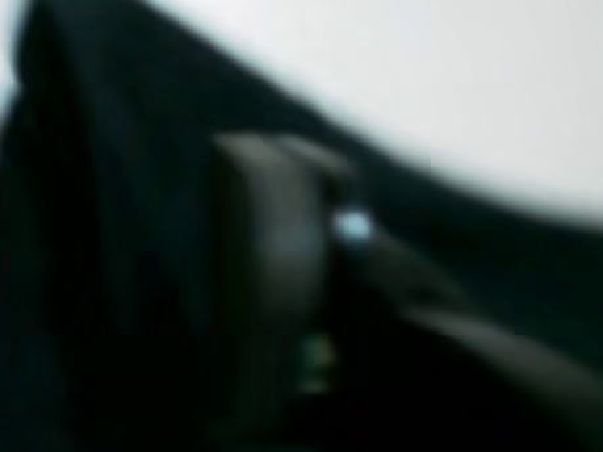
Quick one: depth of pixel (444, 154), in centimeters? About 18.9 cm
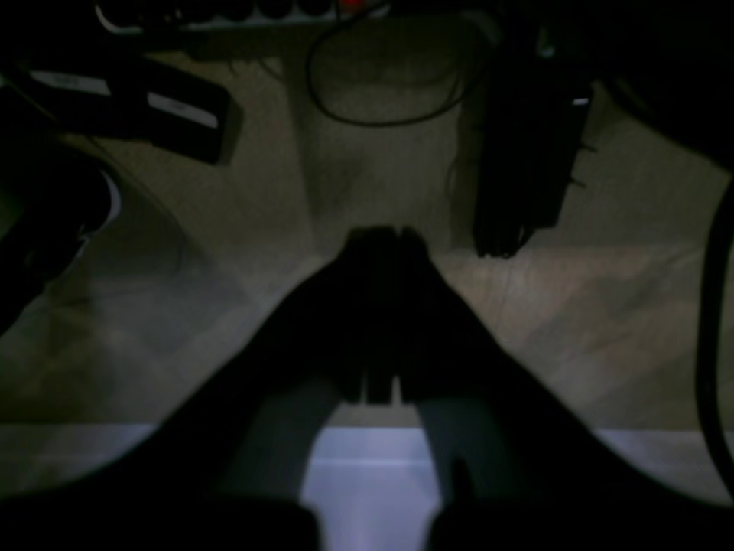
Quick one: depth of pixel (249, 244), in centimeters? About 78.9 cm
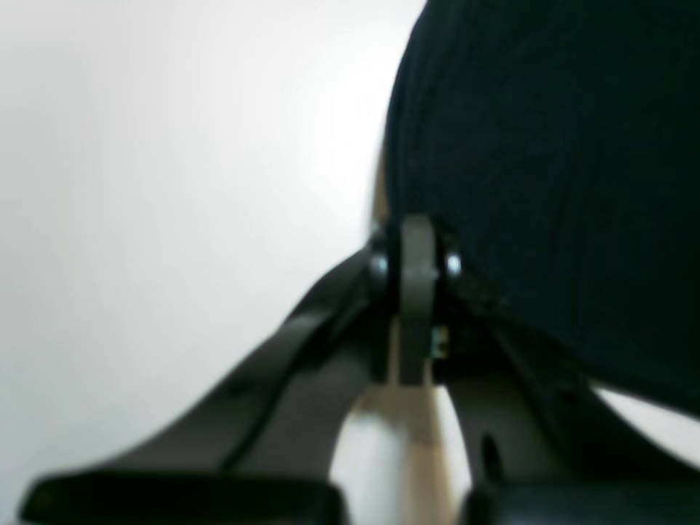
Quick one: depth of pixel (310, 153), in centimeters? About 13.3 cm
